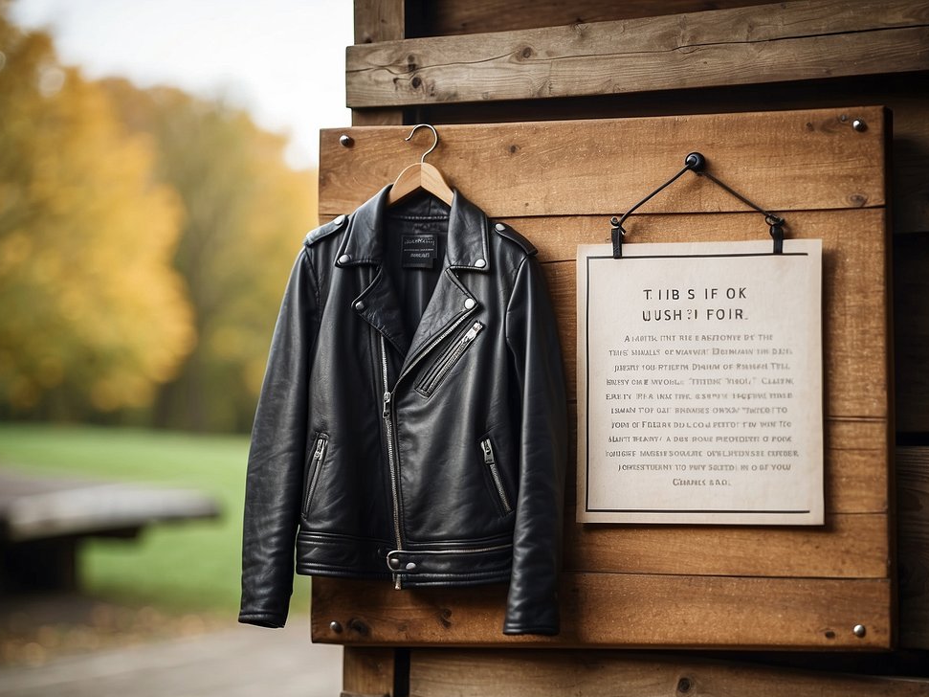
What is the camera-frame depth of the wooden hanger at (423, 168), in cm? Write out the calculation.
Edges: (431, 124), (431, 194)
True size across the line of sight: about 15.0 cm
Apparent size = 194 - 124 = 70 px
Focal length: about 900 px
Depth = focal length * true size / apparent size = 900 * 15.0 / 70 = 192.9 cm
